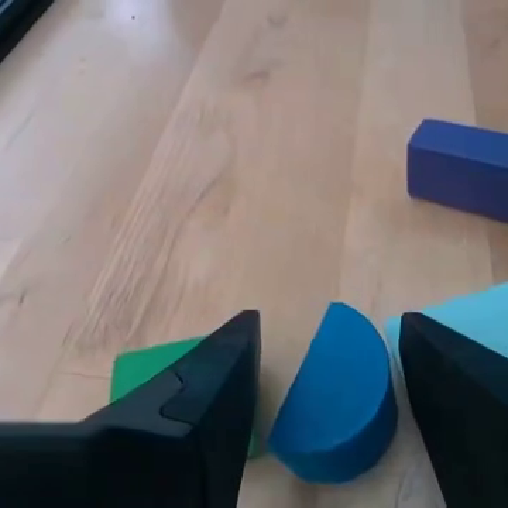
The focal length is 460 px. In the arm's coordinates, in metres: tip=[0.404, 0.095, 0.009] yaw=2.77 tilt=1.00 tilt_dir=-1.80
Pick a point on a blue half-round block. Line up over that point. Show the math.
Blue half-round block: at (330, 395)
Going straight down, the gripper lands at: (333, 338)
Gap right in the image ≈ -0.001 m
Gap up in the image ≈ -0.014 m
Image right, in the arm's axes = (cos(yaw), sin(yaw)) = (cos(2.77), sin(2.77)) = (-0.932, 0.363)
Image up, in the arm's axes = (-sin(yaw), cos(yaw)) = (-0.363, -0.932)
Move = gap right · image right + gap up · image up = -0.001 · (-0.932, 0.363) + (-0.014) · (-0.363, -0.932) = (0.006, 0.013) m
Target = tip + move = (0.404, 0.095) + (0.006, 0.013) = (0.410, 0.108) m
Length of the move = √(0.006² + 0.013²) = 0.014 m
Lined up already (within 0.02 m)? 0.014 < 0.02, so yes
